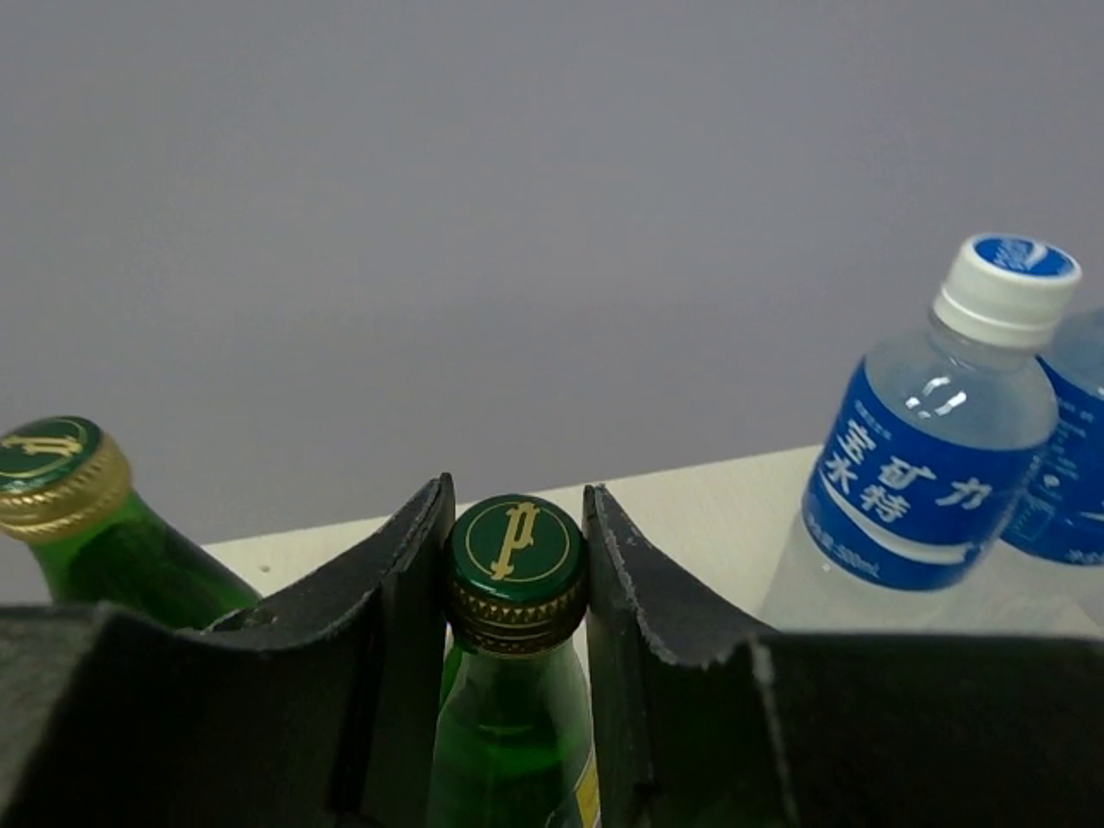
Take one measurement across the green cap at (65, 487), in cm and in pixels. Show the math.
True size ≈ 2.8 cm
Edge pixels: (65, 416), (65, 535)
Size in the image = 535 - 416 = 119 px
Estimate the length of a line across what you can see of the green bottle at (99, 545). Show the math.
True size ≈ 3.1 cm
Edge pixels: (50, 592), (145, 504)
Size in the image = √((145 - 50)² + (592 - 504)²) = 129 px
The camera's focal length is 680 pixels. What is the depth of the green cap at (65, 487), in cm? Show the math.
Depth = focal length × true size / size in the image = 680 × 2.8 / 119 = 16.0 cm
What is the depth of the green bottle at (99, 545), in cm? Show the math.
Depth = focal length × true size / size in the image = 680 × 3.1 / 129 = 16.3 cm
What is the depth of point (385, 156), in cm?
28.8
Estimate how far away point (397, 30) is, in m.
0.26
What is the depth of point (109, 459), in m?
0.16
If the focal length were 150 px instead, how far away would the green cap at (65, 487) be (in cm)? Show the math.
Depth = focal length × true size / size in the image = 150 × 2.8 / 119 = 3.5 cm
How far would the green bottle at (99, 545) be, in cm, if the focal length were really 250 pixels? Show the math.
Depth = focal length × true size / size in the image = 250 × 3.1 / 129 = 6.0 cm
